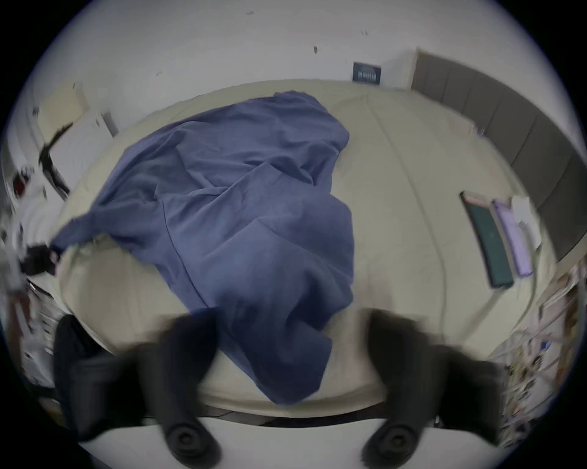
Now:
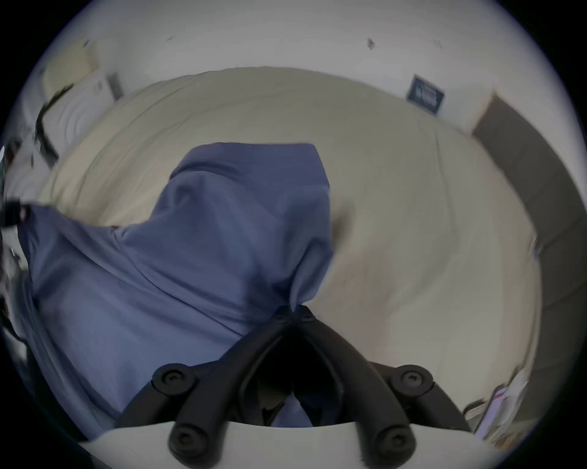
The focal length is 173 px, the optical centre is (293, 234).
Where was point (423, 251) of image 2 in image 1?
[352, 120]
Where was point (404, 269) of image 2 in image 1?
[343, 124]
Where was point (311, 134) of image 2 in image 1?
hidden
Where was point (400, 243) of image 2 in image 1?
[338, 119]
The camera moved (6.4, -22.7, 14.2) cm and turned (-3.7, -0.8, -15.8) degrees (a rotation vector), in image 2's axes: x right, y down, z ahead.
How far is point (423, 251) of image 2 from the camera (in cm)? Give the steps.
Match in image 1: (352, 120)
Lens distortion: too large to triangulate
Estimated depth: about 13.6 cm
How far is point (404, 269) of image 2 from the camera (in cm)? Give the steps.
Match in image 1: (343, 124)
Lens distortion: too large to triangulate
Estimated depth: about 12.7 cm
